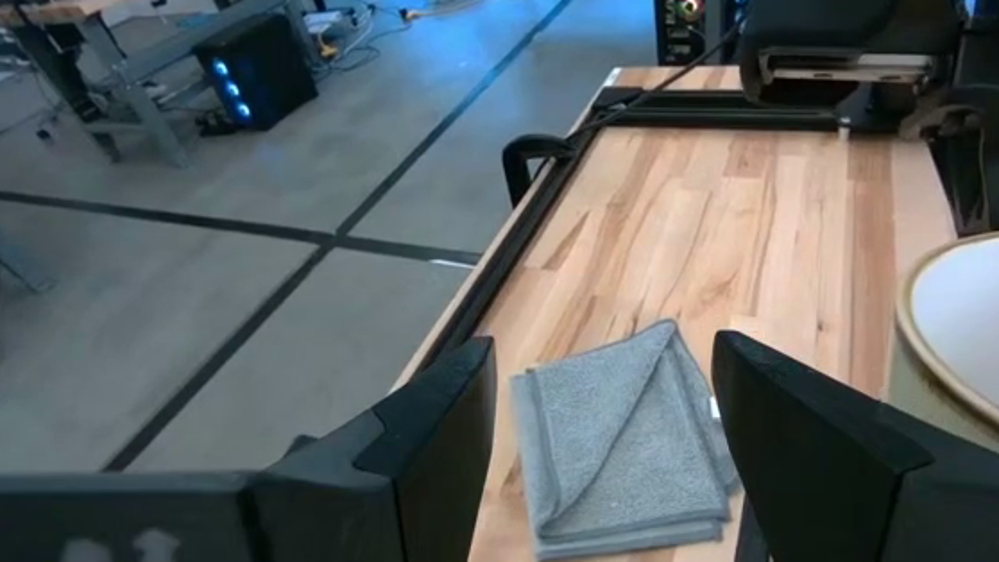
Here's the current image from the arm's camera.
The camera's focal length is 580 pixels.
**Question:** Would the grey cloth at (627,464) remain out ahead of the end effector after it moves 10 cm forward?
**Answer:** yes

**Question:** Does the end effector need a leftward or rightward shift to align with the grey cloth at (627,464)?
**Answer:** right

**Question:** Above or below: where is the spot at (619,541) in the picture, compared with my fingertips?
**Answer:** below

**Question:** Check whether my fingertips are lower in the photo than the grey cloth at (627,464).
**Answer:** no

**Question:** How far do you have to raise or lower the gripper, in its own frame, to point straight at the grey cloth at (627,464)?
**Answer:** down: 22.5 cm

